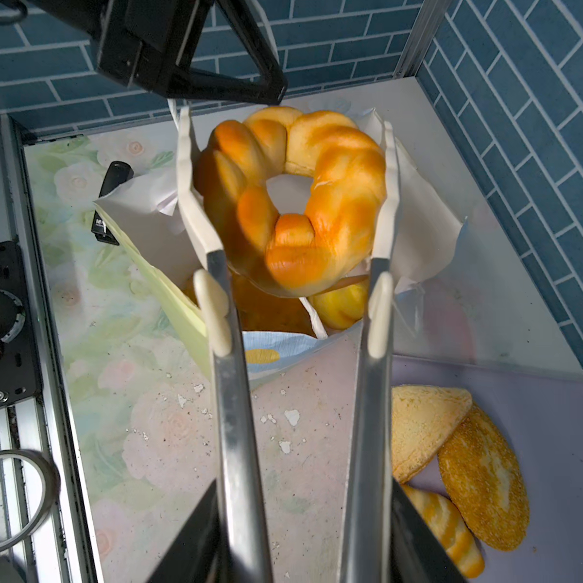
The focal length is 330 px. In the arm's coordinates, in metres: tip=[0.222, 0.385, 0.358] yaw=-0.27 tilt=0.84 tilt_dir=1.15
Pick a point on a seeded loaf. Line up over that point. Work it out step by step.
Seeded loaf: pixel (480, 485)
Spot straight below the gripper: (249, 450)
Gap right in the picture ~ 0.266 m
Gap up in the picture ~ -0.035 m
Picture right, in the arm's axes = (cos(yaw), sin(yaw)) = (cos(-0.27), sin(-0.27)) = (0.964, -0.267)
Picture up, in the arm's axes = (-sin(yaw), cos(yaw)) = (0.267, 0.964)
Move = gap right * picture right + gap up * picture up = 0.266 * (0.964, -0.267) + (-0.035) * (0.267, 0.964) = (0.247, -0.105) m
New position = tip + move = (0.222, 0.385) + (0.247, -0.105) = (0.469, 0.280) m
Distance to move = sqrt(0.247**2 + (-0.105)**2) = 0.268 m
Lined up to begin with (within 0.02 m)? 0.268 >= 0.02, so no
